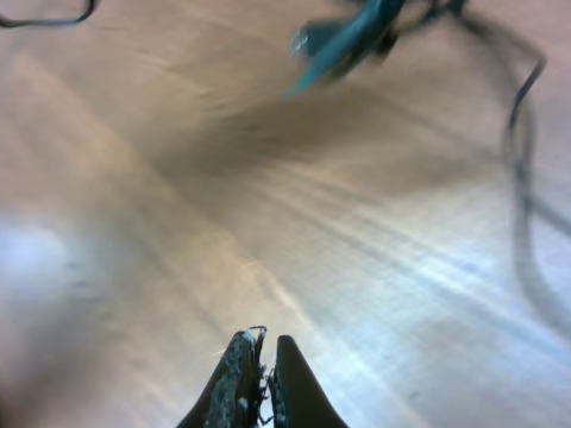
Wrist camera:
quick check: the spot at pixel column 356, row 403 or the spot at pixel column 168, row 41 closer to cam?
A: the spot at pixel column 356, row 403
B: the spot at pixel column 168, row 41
A: the spot at pixel column 356, row 403
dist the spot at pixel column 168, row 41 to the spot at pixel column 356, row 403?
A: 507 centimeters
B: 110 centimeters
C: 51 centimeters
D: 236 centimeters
C: 51 centimeters
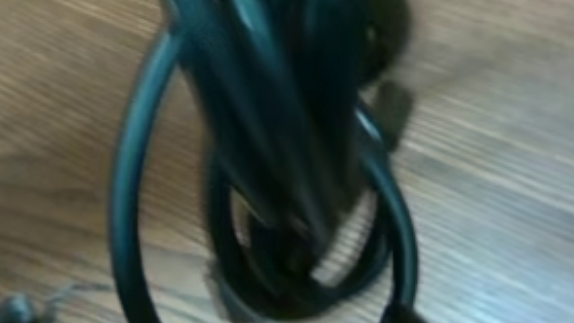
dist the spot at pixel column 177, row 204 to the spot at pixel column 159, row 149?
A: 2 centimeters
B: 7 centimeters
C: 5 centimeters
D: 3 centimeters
D: 3 centimeters
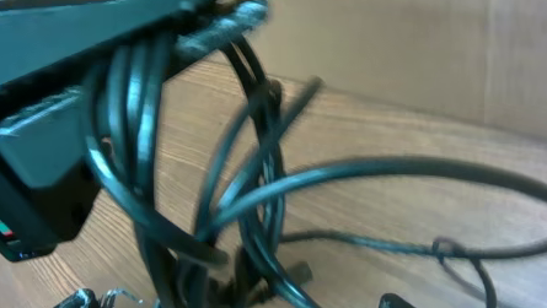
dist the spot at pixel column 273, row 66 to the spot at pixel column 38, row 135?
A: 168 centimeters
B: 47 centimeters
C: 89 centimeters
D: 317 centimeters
B: 47 centimeters
